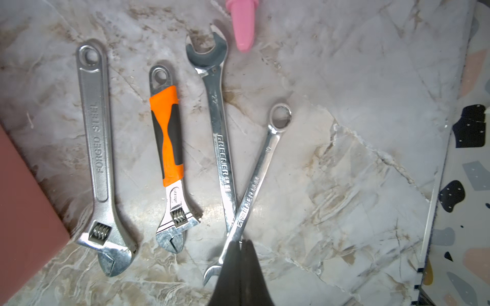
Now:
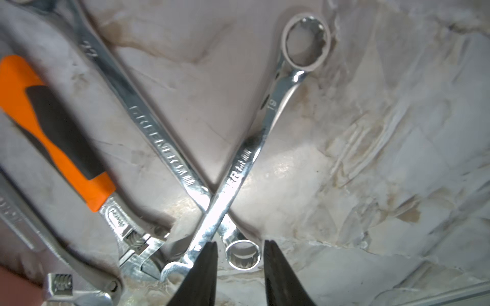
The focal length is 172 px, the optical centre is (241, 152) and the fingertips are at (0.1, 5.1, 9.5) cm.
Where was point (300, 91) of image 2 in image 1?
[309, 161]
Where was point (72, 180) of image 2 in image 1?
[165, 161]
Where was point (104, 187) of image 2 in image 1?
[180, 173]
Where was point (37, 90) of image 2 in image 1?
[174, 106]
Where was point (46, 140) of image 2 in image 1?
[166, 132]
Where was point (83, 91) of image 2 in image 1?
[195, 115]
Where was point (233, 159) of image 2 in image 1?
[249, 182]
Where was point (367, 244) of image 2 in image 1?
[320, 272]
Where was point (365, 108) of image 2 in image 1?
[338, 183]
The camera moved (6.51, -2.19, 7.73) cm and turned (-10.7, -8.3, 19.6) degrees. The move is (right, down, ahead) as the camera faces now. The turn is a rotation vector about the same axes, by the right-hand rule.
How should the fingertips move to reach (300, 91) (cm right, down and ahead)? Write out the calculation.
In image 1: (309, 161)
Lens distortion: small
With the camera's turn undone = (309, 161) rotated by (10.7, 8.3, -19.6) degrees = (334, 99)
Disparity in x = 334 - 300 = 34 px
Pixels from centre = 334 - 241 = 93 px
Depth = (focal length * move right - pixels from centre * move ahead) / disparity = (172 * 6.51 - 93 * 7.73) / 34 = (1119.72 - 718.89) / 34 = 400.83 / 34 = 11.8 cm
Right of the camera ~ 4.1 cm
Down from the camera ~ -3.9 cm
Offset = (right, down, depth) - fingertips = (4.1, -3.9, 11.8) - (0.1, 5.1, 9.5) = (4.0, -9.0, 2.3) cm
If I closed now, would that point be between the fingertips? no
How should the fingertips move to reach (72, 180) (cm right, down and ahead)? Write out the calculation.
In image 1: (165, 161)
Lens distortion: small
With the camera's turn undone = (165, 161) rotated by (10.7, 8.3, -19.6) degrees = (195, 149)
Disparity in x = 195 - 72 = 123 px
Pixels from centre = 195 - 241 = -46 px
Depth = (focal length * move right - pixels from centre * move ahead) / disparity = (172 * 6.51 - (-46) * 7.73) / 123 = (1119.72 - (-355.58)) / 123 = 1475.3 / 123 = 12.0 cm
Right of the camera ~ -11.8 cm
Down from the camera ~ 1.8 cm
Offset = (right, down, depth) - fingertips = (-11.8, 1.8, 12.0) - (0.1, 5.1, 9.5) = (-11.9, -3.3, 2.5) cm
If I closed now, would that point be between the fingertips? no
